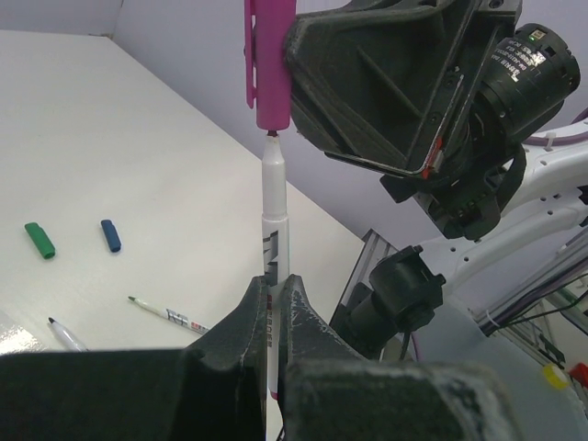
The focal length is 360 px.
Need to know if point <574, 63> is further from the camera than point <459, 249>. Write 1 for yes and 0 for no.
0
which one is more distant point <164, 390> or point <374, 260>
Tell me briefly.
Seen from the camera, of point <164, 390> and point <374, 260> the further one is point <374, 260>.
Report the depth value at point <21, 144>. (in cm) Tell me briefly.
Point <21, 144> is at a depth of 43.3 centimeters.
